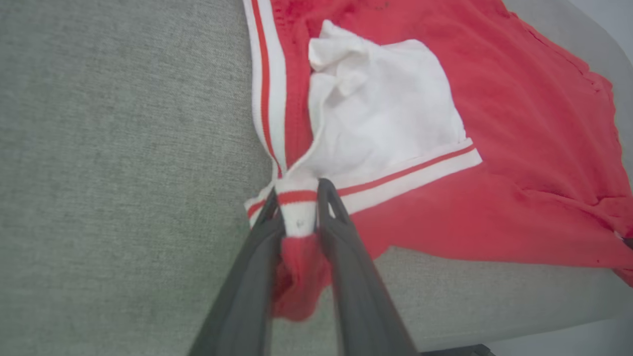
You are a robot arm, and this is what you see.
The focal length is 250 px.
### In terms of distance to the camera, which is greater: the white sleeve panel at <387, 111> or point <500, 97>?
Point <500, 97>.

### Find the real distance, not the image one, between point <536, 75> and the white sleeve panel at <387, 111>.
7.7 inches.

### What distance is point <536, 75> from the camera at?
8.8 inches.

### Where along the depth axis is point <242, 165>, counting from the camera?
5.1 inches.

### Depth of point <481, 185> from the viewer?
6.9 inches.

### what is distance of point <376, 127> to the camera
5.5 inches.

### How far is it from point <242, 165> over to point <376, 127>?
3.0 inches.

### In this picture, how far from the camera is point <353, 56>?
5.2 inches.

